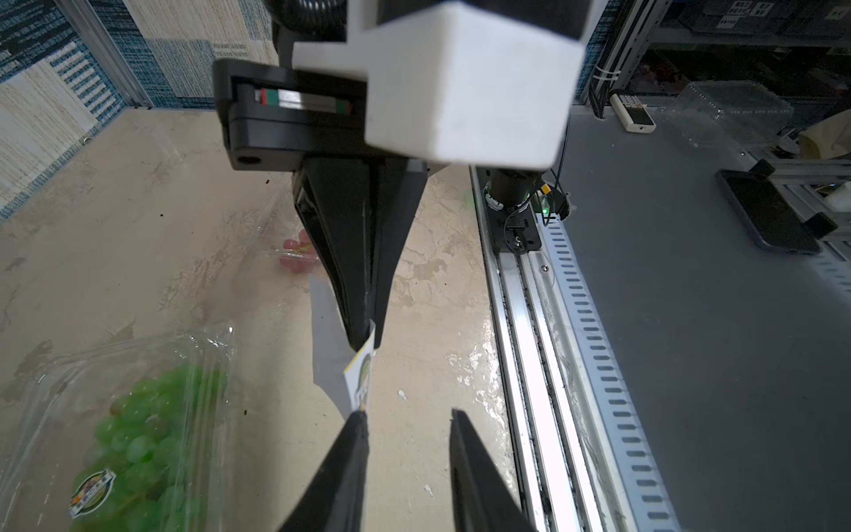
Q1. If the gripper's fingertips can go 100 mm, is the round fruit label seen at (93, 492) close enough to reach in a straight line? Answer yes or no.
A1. no

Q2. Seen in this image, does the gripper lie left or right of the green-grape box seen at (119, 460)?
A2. right

